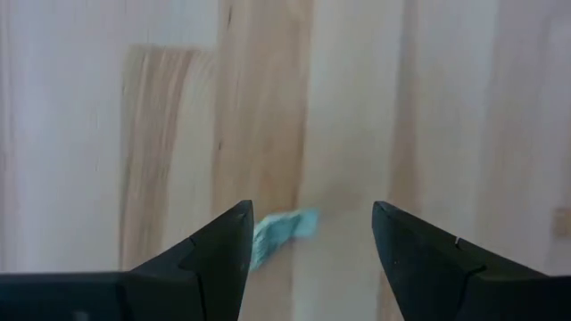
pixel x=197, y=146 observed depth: 13.7 cm
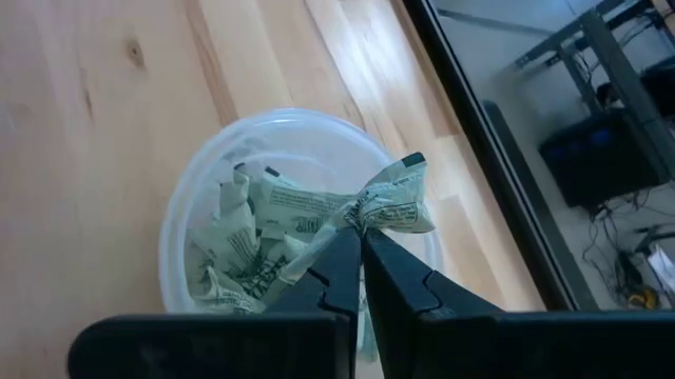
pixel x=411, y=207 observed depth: 11.3 cm
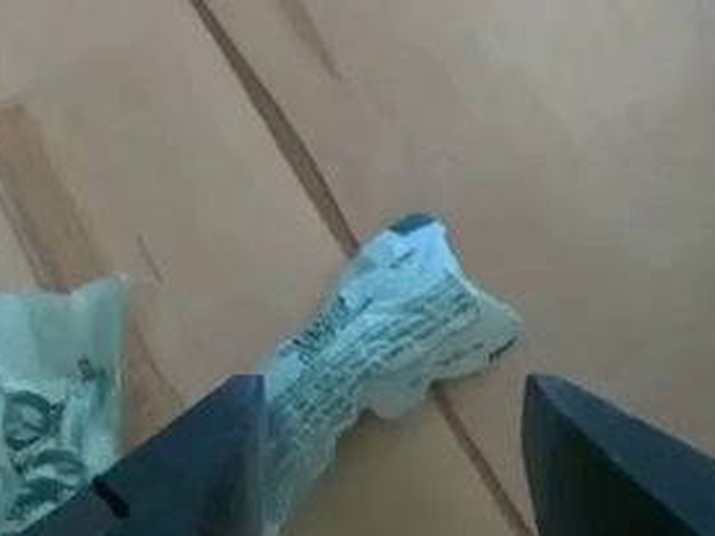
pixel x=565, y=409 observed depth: 9.4 cm
